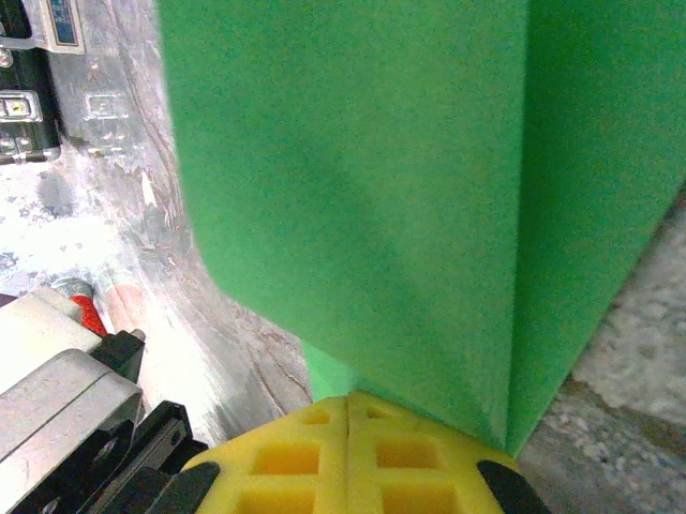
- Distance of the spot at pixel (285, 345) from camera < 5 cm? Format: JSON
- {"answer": false}
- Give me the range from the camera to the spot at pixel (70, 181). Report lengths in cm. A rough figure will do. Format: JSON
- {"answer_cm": 47}
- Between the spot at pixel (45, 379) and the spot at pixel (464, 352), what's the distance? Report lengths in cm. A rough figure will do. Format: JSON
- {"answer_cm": 10}
